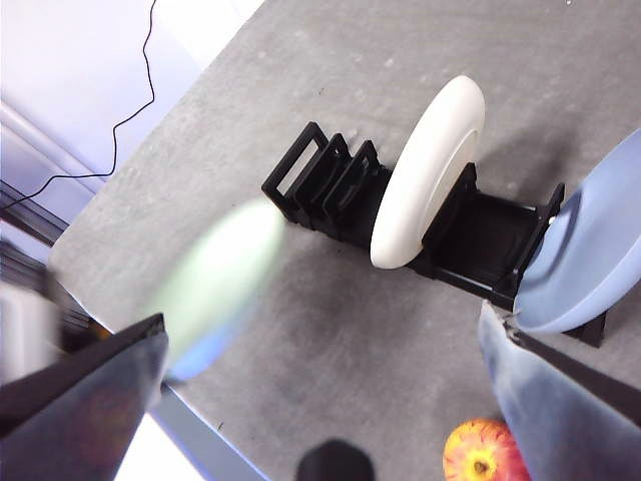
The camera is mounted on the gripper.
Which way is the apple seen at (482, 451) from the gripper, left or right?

right

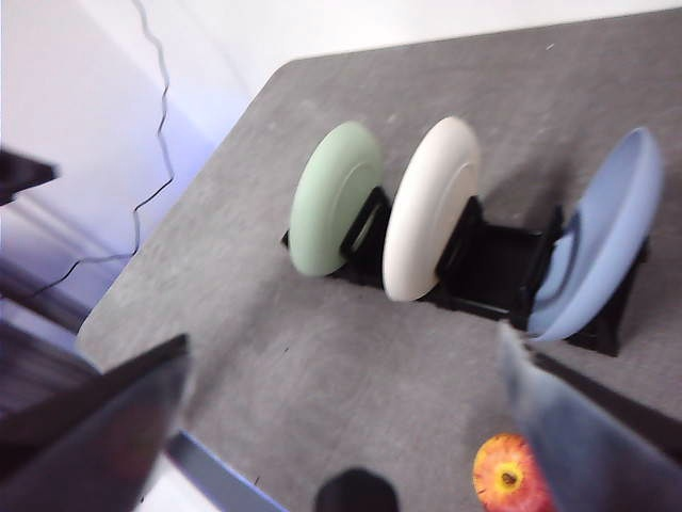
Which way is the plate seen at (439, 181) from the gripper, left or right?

right

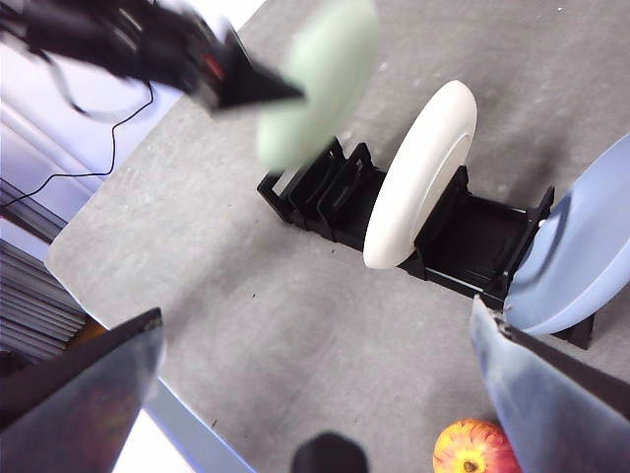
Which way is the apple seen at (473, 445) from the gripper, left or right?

right

